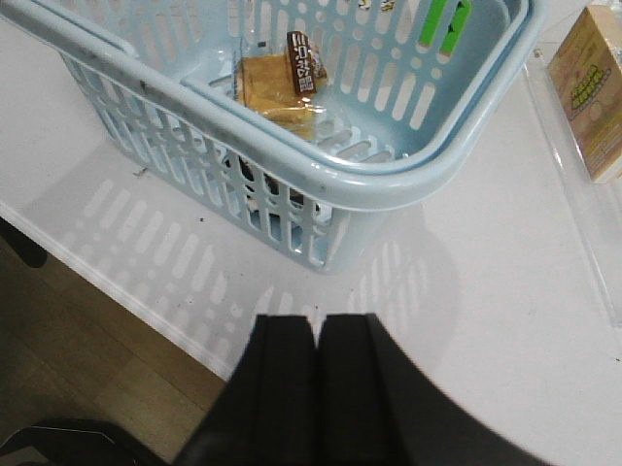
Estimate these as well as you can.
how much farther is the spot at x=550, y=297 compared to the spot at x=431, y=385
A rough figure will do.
Just about 323 mm.
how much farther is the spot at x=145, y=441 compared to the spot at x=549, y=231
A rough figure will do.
Just about 636 mm.
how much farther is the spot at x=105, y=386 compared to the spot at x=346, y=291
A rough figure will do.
Just about 730 mm.
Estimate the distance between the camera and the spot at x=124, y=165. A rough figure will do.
439 mm from the camera.
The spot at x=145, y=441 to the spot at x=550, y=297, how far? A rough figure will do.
Estimated: 974 mm.
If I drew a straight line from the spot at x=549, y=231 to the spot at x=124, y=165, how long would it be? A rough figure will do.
I'd say 392 mm.
